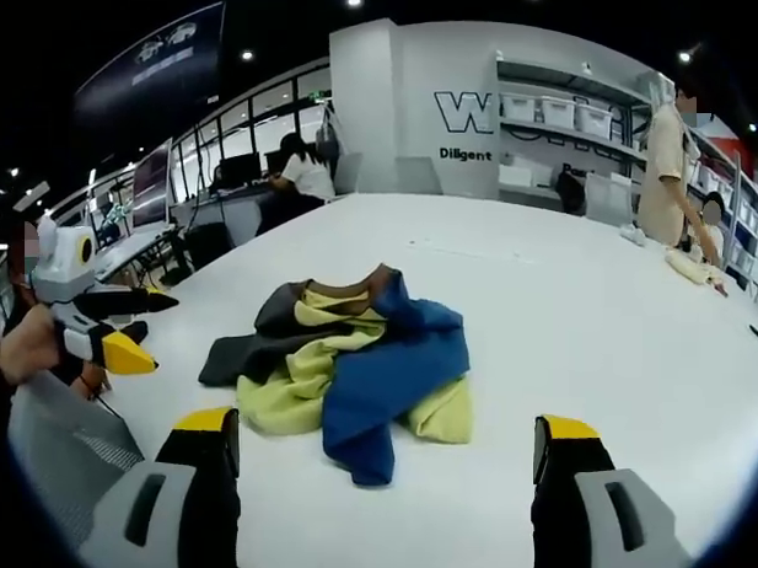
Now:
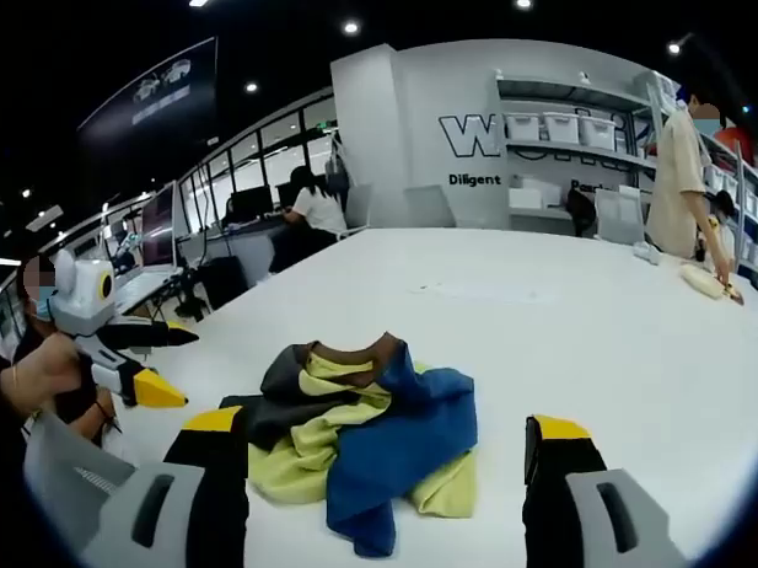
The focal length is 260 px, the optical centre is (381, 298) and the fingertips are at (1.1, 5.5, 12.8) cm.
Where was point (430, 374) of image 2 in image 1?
[424, 302]
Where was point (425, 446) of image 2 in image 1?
[420, 370]
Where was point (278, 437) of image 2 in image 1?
[272, 368]
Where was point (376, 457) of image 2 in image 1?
[372, 381]
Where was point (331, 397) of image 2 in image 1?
[326, 327]
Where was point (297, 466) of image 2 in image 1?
[292, 393]
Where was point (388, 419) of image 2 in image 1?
[383, 347]
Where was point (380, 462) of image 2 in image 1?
[376, 385]
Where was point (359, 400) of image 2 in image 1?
[353, 330]
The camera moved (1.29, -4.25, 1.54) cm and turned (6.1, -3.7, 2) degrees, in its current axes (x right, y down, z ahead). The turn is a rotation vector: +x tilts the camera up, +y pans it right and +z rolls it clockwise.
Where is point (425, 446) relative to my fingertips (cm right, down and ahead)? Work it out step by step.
In image 1: (420, 370)
Lens distortion: too large to triangulate
Estimated depth ≈ 19.2 cm
Right of the camera ≈ 3.8 cm
Down from the camera ≈ 12.6 cm
From the fingertips = (right, down, depth) − fingertips = (3.8, 12.6, 19.2) − (1.1, 5.5, 12.8) = (2.7, 7.1, 6.4) cm
Between the fingers? no
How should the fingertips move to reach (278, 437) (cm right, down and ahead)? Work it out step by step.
In image 1: (272, 368)
Lens distortion: too large to triangulate
Estimated depth ≈ 22.0 cm
Right of the camera ≈ -10.4 cm
Down from the camera ≈ 14.0 cm
From the fingertips = (right, down, depth) − fingertips = (-10.4, 14.0, 22.0) − (1.1, 5.5, 12.8) = (-11.5, 8.5, 9.2) cm
Between the fingers? no
